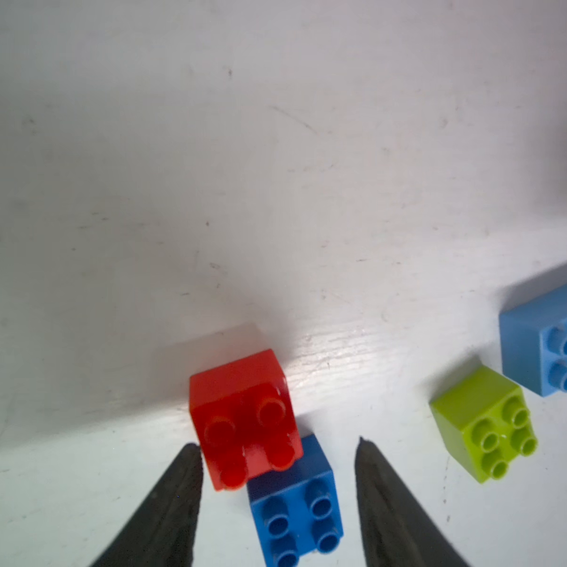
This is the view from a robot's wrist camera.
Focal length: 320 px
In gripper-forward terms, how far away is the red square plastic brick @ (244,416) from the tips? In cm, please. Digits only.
0.9
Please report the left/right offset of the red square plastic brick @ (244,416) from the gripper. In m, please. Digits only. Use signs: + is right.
-0.012
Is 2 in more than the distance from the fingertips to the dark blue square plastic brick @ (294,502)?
Yes
